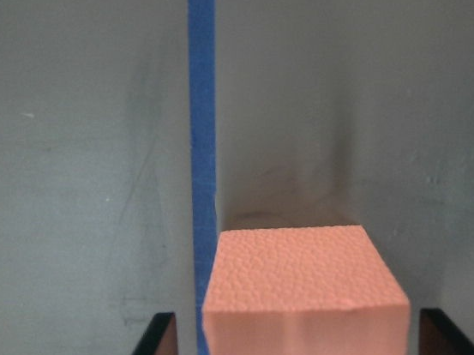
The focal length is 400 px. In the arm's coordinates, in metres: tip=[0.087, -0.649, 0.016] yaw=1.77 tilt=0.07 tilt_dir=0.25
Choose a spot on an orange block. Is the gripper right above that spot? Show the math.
Orange block: at (304, 303)
Going straight down, the gripper lands at: (292, 300)
Error right in the picture ≈ 0.001 m
Error up in the picture ≈ 0.028 m
Picture right, in the arm's axes = (cos(yaw), sin(yaw)) = (cos(1.77), sin(1.77)) = (-0.198, 0.980)
Picture up, in the arm's axes = (-sin(yaw), cos(yaw)) = (-0.980, -0.198)
Move = error right * picture right + error up * picture up = 0.001 * (-0.198, 0.980) + 0.028 * (-0.980, -0.198) = (-0.028, -0.005) m
New position = tip + move = (0.087, -0.649) + (-0.028, -0.005) = (0.059, -0.654) m
Length of the move = sqrt((-0.028)^2 + (-0.005)^2) = 0.028 m
Lined up (within 0.02 m)? 0.028 >= 0.02, so no
